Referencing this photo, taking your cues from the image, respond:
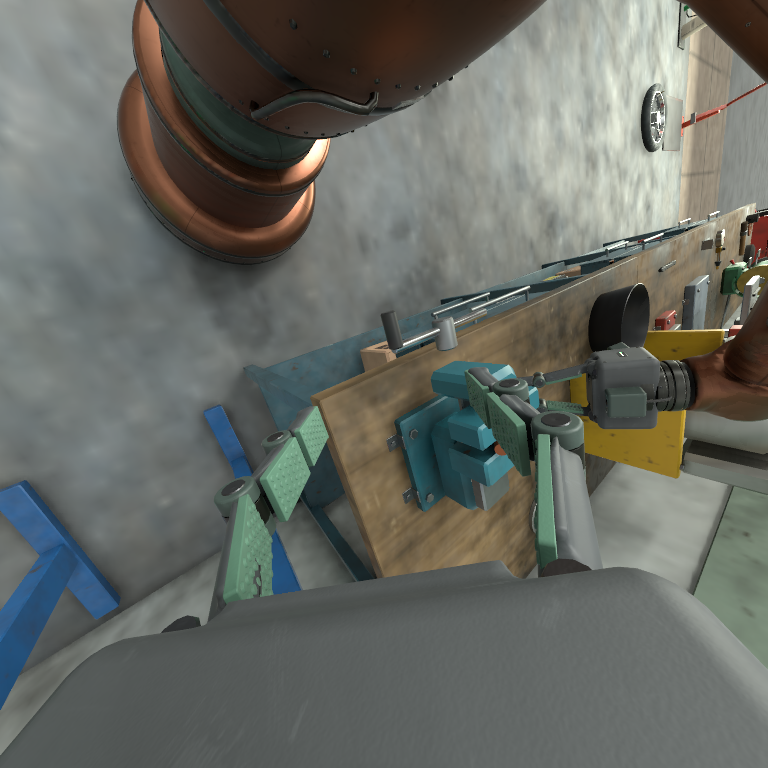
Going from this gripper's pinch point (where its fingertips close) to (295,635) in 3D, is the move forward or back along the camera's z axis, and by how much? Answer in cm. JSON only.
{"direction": "back", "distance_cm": 13.0}

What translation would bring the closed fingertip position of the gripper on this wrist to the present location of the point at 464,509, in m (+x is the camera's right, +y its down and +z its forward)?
(0.152, 0.227, 0.383)

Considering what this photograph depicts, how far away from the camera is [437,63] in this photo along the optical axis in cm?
29.5

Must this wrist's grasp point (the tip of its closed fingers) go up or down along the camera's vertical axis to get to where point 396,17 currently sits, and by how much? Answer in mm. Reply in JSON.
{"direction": "up", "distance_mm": 323}

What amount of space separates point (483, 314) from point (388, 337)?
165 mm

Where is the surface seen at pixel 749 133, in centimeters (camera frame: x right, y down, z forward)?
(706.6, -484.3, 544.6)

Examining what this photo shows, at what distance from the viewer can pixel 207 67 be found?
14.00 inches

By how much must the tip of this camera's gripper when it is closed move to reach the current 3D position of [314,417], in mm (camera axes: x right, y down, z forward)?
(-49, 2, 8)

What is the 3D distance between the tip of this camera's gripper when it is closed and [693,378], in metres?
0.38

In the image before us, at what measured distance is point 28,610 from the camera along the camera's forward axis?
0.65 m

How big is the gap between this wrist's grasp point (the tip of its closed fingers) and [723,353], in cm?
40.0

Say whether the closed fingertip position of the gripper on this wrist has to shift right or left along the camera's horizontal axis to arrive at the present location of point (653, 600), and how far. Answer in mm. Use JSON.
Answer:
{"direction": "right", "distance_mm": 26}

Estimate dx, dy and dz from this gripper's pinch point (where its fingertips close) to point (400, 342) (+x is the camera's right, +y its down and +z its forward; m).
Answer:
(0.014, -0.067, 0.155)

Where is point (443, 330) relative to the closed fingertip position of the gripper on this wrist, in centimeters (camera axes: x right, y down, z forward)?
(7.0, -8.7, 18.9)

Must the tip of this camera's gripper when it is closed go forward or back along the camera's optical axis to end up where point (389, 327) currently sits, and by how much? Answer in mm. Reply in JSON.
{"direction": "forward", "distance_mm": 147}

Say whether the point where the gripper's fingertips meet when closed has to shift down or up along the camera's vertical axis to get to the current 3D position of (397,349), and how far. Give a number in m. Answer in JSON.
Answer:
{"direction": "up", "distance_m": 0.059}

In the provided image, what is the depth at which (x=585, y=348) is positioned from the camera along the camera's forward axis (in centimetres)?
75.6

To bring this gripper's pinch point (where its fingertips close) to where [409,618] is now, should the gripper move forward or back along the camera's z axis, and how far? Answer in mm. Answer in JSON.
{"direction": "back", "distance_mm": 132}
